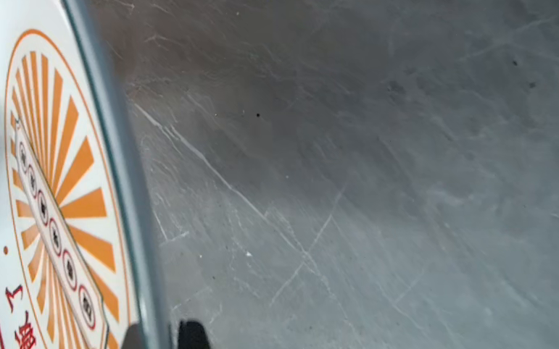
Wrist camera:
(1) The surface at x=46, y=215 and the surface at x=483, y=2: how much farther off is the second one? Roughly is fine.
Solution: 5 centimeters
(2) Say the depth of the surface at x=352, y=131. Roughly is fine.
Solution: 23 centimeters
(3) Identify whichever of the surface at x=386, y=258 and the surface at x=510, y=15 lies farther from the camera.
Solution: the surface at x=386, y=258
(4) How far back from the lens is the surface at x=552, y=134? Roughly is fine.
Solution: 19 centimeters
